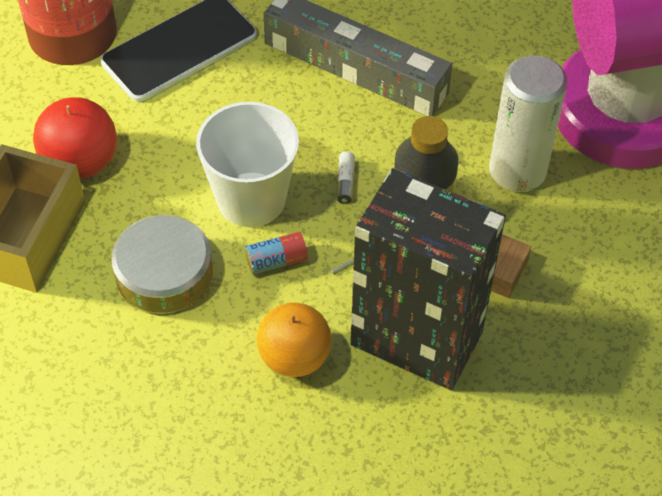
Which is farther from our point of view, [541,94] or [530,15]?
[530,15]

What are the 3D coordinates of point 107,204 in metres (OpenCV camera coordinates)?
(-0.203, -0.039, 1.244)

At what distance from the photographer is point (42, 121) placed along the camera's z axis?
1.218 metres

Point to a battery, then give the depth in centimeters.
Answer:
(276,253), 118.7 centimeters

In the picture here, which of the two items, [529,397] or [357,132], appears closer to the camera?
[529,397]

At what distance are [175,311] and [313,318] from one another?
0.133 metres

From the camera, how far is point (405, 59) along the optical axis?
128.5 centimetres

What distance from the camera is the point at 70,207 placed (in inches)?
47.76

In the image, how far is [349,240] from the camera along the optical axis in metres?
1.224

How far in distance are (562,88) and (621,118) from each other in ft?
0.416

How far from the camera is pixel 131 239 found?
46.47 inches

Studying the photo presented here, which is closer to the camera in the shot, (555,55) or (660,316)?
(660,316)

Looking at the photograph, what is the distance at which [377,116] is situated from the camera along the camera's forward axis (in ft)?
4.277

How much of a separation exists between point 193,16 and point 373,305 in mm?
422

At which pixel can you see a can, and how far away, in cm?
(527,122), 116.9 cm

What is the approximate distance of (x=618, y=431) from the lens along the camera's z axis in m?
1.121

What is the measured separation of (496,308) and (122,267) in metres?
0.322

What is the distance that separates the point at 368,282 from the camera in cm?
106.9

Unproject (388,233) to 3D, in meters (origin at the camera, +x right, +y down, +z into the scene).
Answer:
(0.043, -0.011, 1.014)
